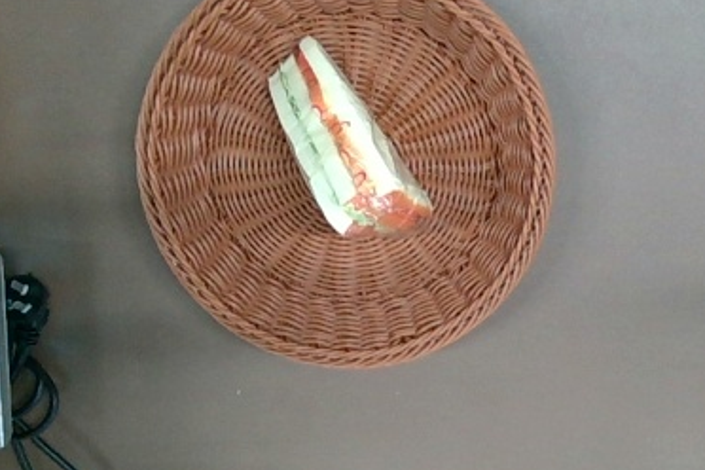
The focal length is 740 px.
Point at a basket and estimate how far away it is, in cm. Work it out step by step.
Location: (203, 251)
Endpoints: (137, 158), (554, 158)
Apparent size = 554 - 137 = 417 px
Real size ≈ 29.2 cm
Depth = focal length * real size / apparent size = 740 * 29.2 / 417 = 51.8 cm
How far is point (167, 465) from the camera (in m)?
0.641
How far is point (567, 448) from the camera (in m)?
0.649
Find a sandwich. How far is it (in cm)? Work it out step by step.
Location: (345, 144)
Endpoints: (300, 171), (373, 121)
Apparent size = sqrt((373 - 300)^2 + (171 - 121)^2) = 88 px
Real size ≈ 5.8 cm
Depth = focal length * real size / apparent size = 740 * 5.8 / 88 = 48.8 cm
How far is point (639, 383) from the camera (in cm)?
63.4
